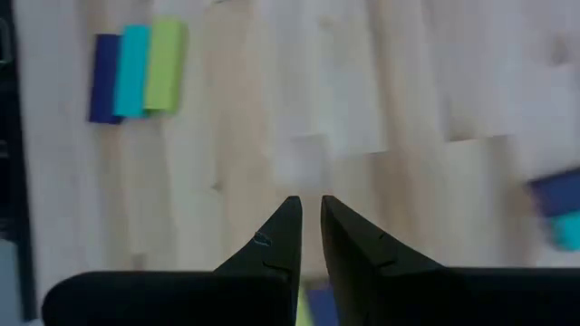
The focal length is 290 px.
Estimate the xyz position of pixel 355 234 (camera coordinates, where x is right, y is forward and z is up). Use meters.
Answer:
(0.017, 0.075, -0.018)

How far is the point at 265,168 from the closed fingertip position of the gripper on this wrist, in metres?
0.130

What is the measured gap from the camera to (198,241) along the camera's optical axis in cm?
24.2

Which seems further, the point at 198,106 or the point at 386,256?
the point at 198,106

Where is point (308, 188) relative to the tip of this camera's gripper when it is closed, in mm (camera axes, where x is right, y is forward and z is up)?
(5, 121, -3)

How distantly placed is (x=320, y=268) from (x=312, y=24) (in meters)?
0.191

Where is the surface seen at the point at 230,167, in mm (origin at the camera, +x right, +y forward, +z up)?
(-47, 240, -5)

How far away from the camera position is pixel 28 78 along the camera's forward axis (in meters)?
0.270

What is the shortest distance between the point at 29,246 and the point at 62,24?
0.673ft

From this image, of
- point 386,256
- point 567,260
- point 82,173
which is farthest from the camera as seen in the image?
point 82,173

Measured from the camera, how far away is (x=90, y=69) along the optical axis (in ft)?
0.855

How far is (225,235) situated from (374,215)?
119mm

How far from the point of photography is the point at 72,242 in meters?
0.259

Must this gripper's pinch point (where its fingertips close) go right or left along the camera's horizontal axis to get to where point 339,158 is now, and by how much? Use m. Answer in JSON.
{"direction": "right", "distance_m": 0.028}

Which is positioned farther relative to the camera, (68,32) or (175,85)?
(68,32)

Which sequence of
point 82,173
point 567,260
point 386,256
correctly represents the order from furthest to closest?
point 82,173
point 567,260
point 386,256

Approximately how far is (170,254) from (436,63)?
0.849 ft

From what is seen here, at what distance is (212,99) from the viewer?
0.244 metres

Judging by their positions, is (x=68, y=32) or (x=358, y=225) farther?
(x=68, y=32)

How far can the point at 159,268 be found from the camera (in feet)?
0.808

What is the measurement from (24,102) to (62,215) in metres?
0.111

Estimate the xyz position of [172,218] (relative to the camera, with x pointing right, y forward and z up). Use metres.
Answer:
(-0.097, 0.246, -0.048)

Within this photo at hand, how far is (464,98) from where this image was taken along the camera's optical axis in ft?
0.705

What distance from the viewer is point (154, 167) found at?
0.819ft

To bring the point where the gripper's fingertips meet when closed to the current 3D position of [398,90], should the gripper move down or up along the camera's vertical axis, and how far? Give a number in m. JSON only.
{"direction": "up", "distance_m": 0.073}

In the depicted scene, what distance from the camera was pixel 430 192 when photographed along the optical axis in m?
0.216

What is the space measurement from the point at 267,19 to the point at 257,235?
0.701ft
